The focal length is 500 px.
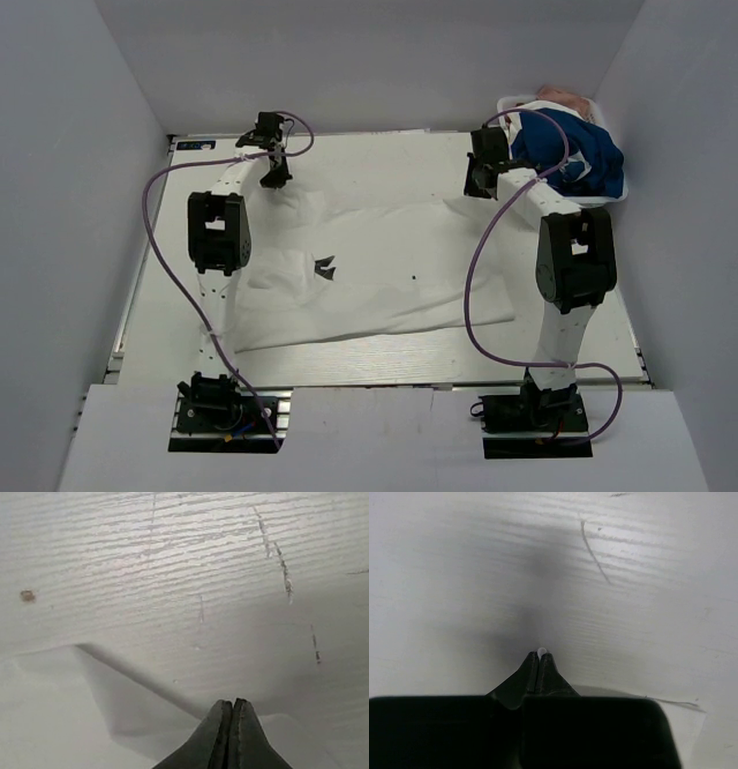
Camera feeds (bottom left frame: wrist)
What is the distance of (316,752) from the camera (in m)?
0.21

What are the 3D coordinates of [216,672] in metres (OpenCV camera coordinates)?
(0.014, 0.018, 0.215)

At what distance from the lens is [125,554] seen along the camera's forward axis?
0.709 feet

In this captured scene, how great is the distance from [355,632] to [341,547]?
0.04 m

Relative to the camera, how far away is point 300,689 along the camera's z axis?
8.26 inches

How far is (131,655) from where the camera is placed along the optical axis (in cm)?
22.0

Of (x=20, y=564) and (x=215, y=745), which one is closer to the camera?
(x=215, y=745)

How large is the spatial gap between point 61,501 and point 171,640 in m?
0.07

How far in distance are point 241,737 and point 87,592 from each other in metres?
0.13

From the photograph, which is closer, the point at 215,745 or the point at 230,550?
the point at 215,745

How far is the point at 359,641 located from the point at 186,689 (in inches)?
3.06

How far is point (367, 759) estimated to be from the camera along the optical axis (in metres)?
0.21

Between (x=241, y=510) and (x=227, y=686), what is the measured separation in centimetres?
7.4

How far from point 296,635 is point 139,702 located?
75 mm

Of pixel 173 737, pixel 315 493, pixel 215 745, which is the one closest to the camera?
pixel 215 745

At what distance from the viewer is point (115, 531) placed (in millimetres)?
216

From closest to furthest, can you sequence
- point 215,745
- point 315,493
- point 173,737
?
point 215,745 < point 315,493 < point 173,737

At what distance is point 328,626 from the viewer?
20.5 cm

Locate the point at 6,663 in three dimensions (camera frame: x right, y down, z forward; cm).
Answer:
(-7.7, 1.5, 22.9)

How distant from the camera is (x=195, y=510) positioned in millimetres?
209

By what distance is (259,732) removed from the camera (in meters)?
0.11

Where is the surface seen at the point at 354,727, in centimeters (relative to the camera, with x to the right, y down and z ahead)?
(7.4, 4.3, 20.8)
